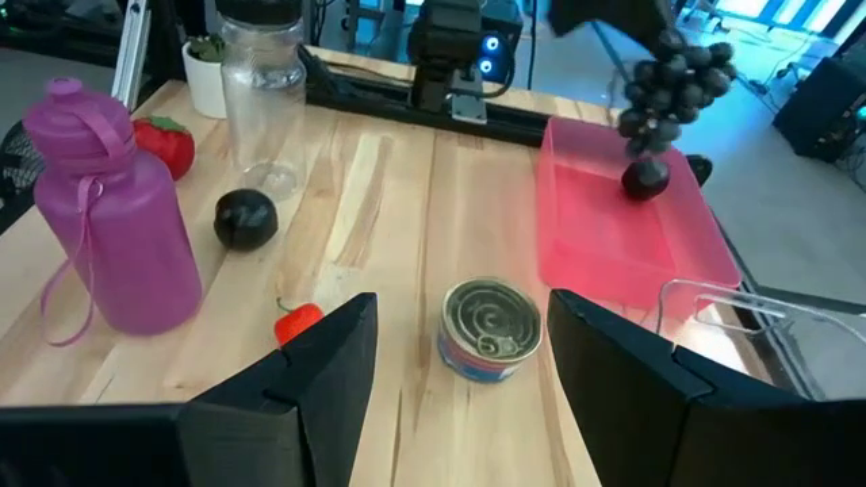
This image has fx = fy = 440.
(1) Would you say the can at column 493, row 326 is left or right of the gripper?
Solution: right
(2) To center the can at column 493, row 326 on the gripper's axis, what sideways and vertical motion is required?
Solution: 1.6in right, 5.4in down
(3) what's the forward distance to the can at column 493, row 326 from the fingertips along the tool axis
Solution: 8.6in
